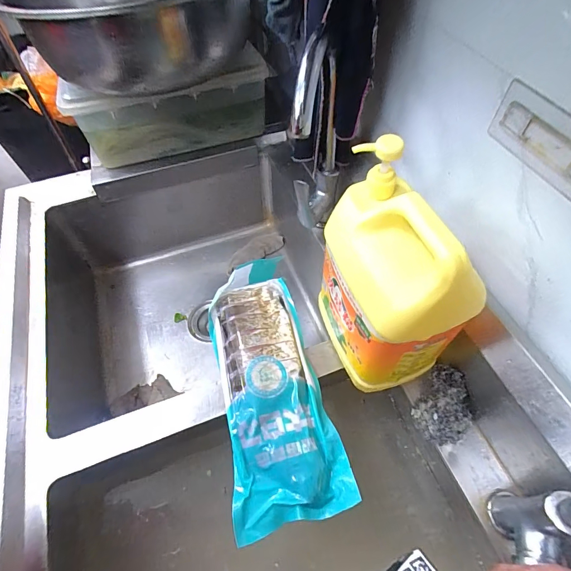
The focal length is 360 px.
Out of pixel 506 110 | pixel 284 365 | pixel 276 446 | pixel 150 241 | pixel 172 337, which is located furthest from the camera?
pixel 150 241

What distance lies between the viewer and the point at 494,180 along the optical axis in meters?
0.417

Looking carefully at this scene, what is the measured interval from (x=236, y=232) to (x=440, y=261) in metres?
0.778

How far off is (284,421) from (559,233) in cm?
39.1

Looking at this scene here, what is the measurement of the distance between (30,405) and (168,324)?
37.2 cm

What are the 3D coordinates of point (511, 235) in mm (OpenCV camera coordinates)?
(264, -59, 415)

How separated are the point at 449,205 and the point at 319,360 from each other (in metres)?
0.301

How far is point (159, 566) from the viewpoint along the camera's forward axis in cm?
49.6

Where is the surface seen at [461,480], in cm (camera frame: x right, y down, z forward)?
(24.0, 26.5, 48.3)

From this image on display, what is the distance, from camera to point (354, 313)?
1.430 feet

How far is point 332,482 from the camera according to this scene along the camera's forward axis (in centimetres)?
46.1

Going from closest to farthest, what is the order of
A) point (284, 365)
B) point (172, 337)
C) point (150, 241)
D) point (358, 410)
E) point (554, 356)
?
point (554, 356) → point (284, 365) → point (358, 410) → point (172, 337) → point (150, 241)

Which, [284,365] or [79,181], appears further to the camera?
[79,181]

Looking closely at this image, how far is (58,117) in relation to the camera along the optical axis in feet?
3.275

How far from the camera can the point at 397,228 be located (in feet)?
1.238

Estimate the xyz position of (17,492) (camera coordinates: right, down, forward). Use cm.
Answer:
(-35.8, 27.6, 47.4)

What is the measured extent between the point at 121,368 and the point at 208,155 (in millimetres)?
535

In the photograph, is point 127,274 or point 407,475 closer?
point 407,475

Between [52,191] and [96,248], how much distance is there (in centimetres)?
17.3

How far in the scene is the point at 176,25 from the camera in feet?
1.806

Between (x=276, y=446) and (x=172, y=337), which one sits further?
(x=172, y=337)

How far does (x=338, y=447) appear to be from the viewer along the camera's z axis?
486 millimetres

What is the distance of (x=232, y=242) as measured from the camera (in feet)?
3.373
